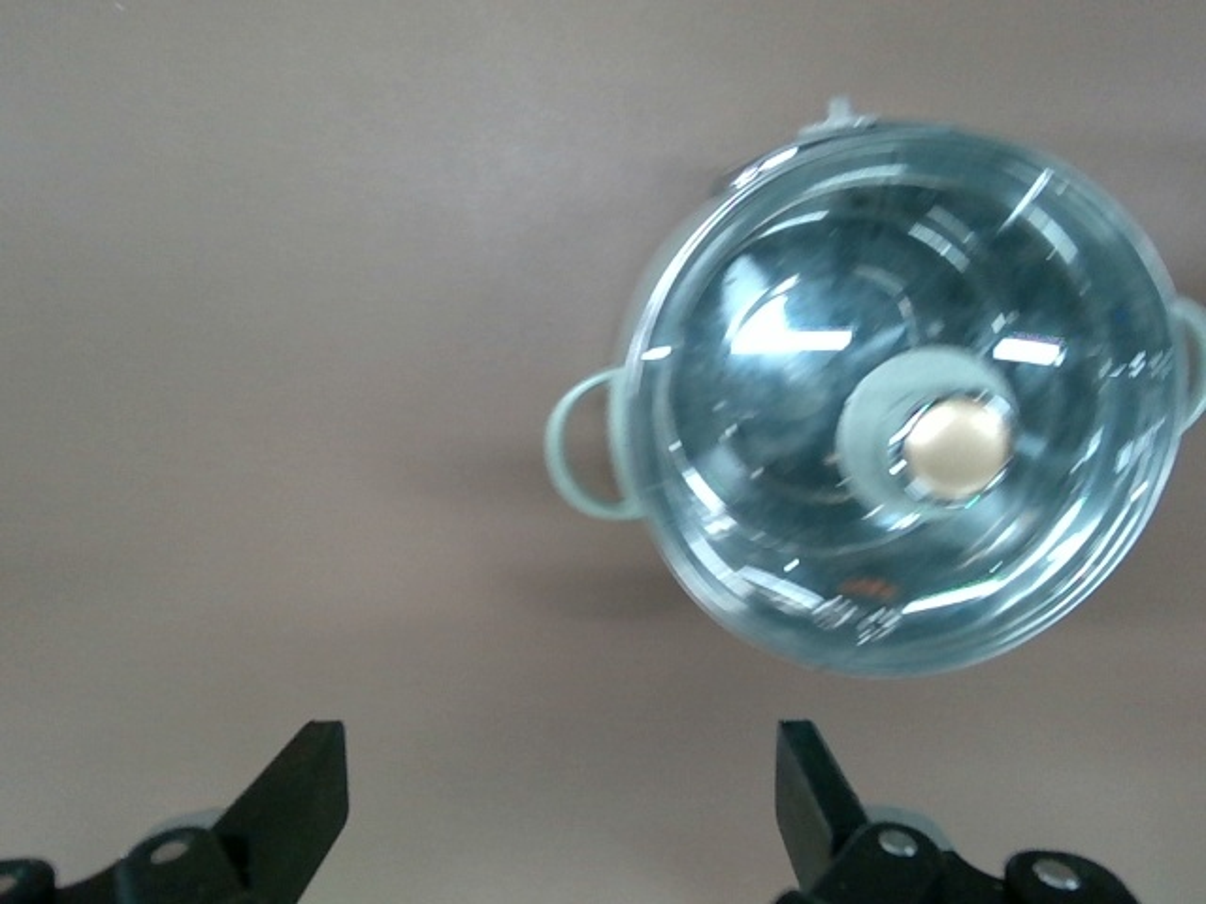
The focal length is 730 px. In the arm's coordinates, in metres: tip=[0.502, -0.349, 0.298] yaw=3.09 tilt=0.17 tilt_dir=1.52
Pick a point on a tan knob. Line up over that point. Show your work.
Tan knob: at (956, 443)
Going straight down, the gripper lands at: (591, 437)
Offset right in the picture: about 0.136 m
Offset up in the picture: about 0.039 m
Picture right, in the arm's axes = (cos(yaw), sin(yaw)) = (cos(3.09), sin(3.09)) = (-0.999, 0.052)
Picture up, in the arm's axes = (-sin(yaw), cos(yaw)) = (-0.052, -0.999)
Move = offset right * picture right + offset up * picture up = 0.136 * (-0.999, 0.052) + 0.039 * (-0.052, -0.999) = (-0.138, -0.032) m
Target = tip + move = (0.502, -0.349) + (-0.138, -0.032) = (0.364, -0.381) m
Distance to move = sqrt((-0.138)^2 + (-0.032)^2) = 0.142 m
Lined up before the move (within 0.02 m)? 0.142 >= 0.02, so no
